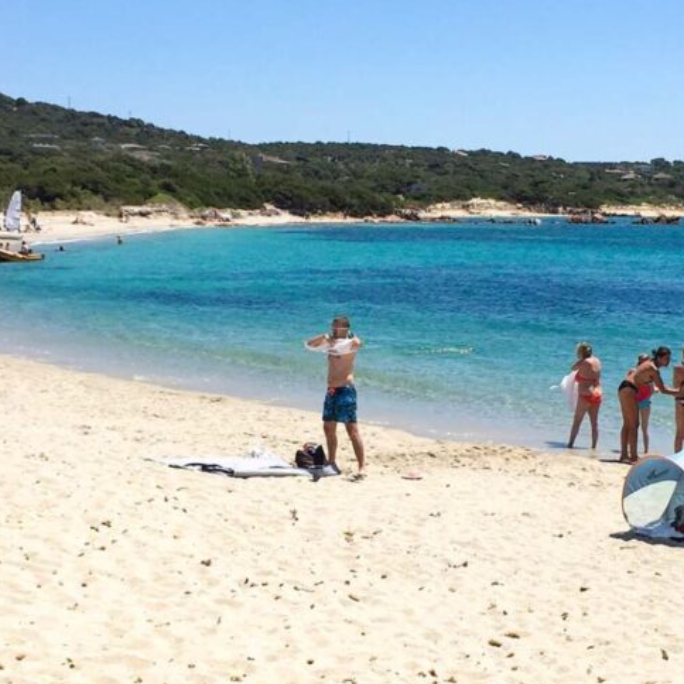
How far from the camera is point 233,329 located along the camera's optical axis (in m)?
26.7

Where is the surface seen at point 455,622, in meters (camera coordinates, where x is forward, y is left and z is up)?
(6.90, -0.78, -1.92)

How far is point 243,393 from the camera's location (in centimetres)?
1757

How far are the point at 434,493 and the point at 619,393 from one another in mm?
3731

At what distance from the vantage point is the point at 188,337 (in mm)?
25169

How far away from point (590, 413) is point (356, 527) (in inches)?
218

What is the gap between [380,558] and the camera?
8141 millimetres

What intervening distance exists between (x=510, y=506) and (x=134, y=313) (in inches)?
854

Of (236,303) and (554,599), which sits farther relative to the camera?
(236,303)

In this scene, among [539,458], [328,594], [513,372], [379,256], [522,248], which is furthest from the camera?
[522,248]

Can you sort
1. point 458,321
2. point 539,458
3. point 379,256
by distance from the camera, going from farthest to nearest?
point 379,256, point 458,321, point 539,458

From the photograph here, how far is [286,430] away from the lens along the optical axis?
45.4ft

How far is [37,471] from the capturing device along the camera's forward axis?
29.8 feet

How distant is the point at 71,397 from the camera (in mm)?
16007

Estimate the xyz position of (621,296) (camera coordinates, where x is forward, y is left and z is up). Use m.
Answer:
(40.87, -11.27, 1.85)

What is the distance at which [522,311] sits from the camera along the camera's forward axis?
3287cm

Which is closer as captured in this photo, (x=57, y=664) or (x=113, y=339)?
(x=57, y=664)

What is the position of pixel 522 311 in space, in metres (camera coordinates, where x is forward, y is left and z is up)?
(32.87, -5.85, 0.99)

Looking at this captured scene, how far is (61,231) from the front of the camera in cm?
7014

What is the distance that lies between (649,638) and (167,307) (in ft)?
86.8

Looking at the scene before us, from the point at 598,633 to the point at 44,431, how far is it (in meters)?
7.22

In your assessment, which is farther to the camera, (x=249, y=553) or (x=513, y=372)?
(x=513, y=372)

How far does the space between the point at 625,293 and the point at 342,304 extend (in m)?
13.7
